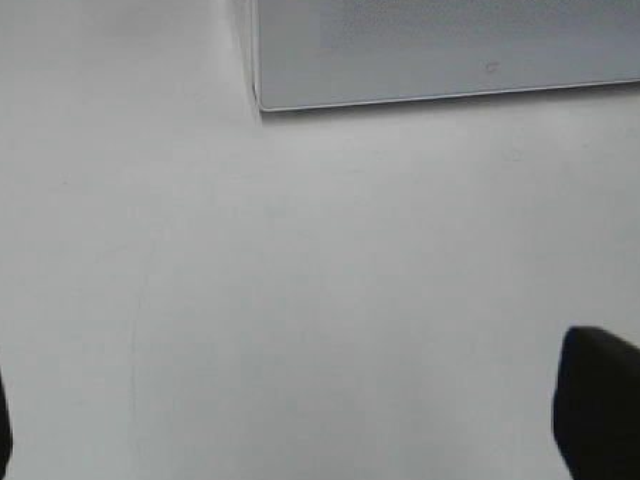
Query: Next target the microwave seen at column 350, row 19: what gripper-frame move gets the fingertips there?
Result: 0.051 m to the right; 0.046 m up; 0.398 m forward
